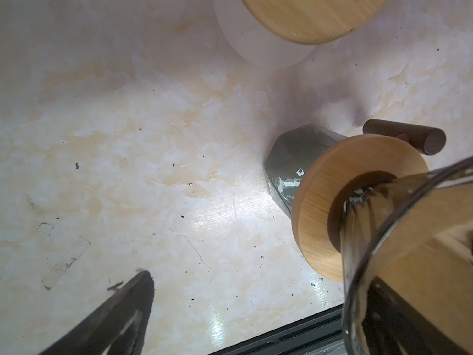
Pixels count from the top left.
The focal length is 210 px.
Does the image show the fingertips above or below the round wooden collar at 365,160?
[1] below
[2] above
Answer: 1
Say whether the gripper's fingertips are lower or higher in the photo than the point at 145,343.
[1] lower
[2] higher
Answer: 2
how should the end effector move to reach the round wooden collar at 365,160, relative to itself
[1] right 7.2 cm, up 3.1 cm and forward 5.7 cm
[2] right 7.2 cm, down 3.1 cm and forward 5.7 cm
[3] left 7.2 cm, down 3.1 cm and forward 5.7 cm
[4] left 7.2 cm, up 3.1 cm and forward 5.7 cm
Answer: 1
